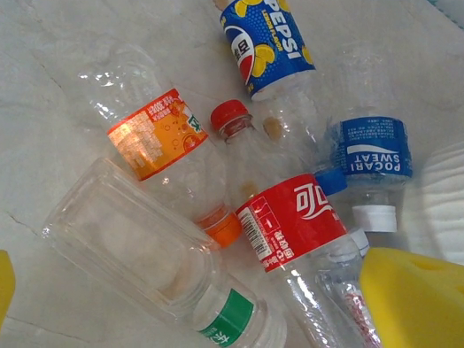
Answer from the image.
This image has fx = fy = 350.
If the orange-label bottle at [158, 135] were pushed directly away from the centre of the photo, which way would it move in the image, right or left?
left

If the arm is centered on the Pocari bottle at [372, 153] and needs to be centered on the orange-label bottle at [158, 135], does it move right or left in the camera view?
left

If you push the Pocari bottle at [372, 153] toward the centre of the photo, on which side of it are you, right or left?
right

